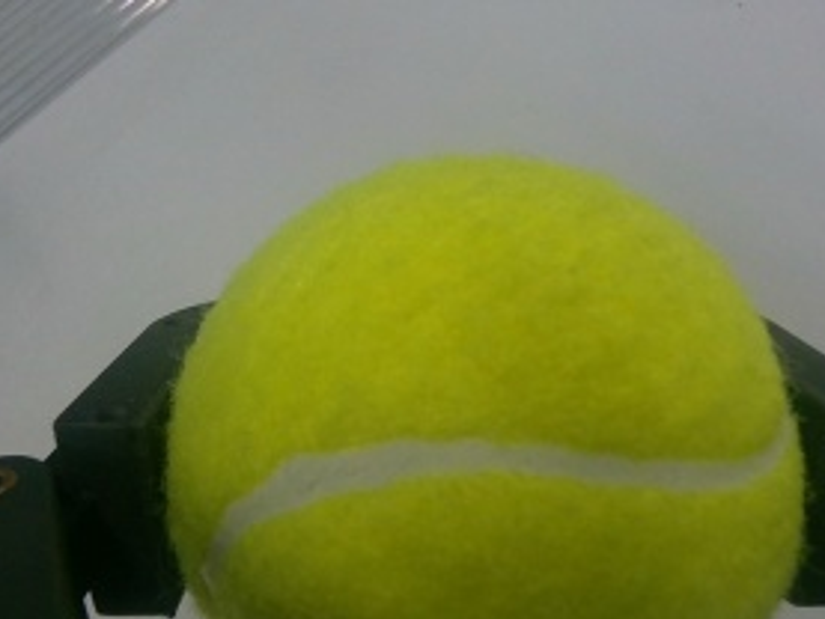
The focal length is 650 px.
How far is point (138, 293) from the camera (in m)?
0.243
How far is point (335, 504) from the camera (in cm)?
5.7
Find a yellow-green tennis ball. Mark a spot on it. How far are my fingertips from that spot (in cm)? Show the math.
Where the fingertips would meet: at (458, 394), depth ≈ 11.2 cm
Yellow-green tennis ball: at (483, 480), depth ≈ 5.6 cm
Ahead = object depth − fingertip depth = 5.6 − 11.2 = -5.6 cm
Right of the fingertips ≈ -0.2 cm
Down from the fingertips ≈ 0.4 cm
Straight-line distance = √(ahead² + right² + down²) = √((-5.6)² + (-0.2)² + 0.4²) = 5.6 cm
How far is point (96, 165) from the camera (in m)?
0.273
